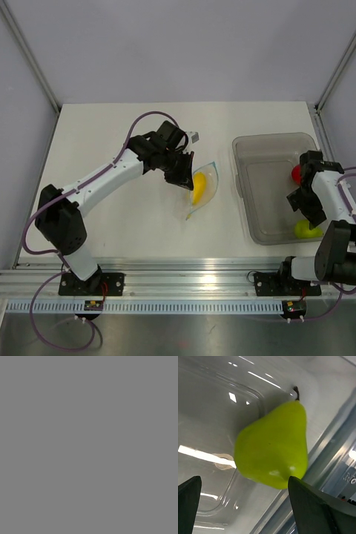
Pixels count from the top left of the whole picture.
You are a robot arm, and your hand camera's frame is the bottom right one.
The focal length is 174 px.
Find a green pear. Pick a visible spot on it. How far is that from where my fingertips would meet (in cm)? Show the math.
Where the fingertips would meet: at (244, 481), depth ≈ 14.9 cm
Green pear: at (273, 445), depth ≈ 14.6 cm
Forward = object depth - fingertip depth = 14.6 - 14.9 = -0.3 cm
Right of the fingertips ≈ 2.5 cm
Down from the fingertips ≈ -3.0 cm
Distance = √(forward² + right² + down²) = √((-0.3)² + 2.5² + (-3.0)²) = 3.9 cm
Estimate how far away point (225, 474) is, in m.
0.231
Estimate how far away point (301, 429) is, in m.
0.159
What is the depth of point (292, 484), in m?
0.139
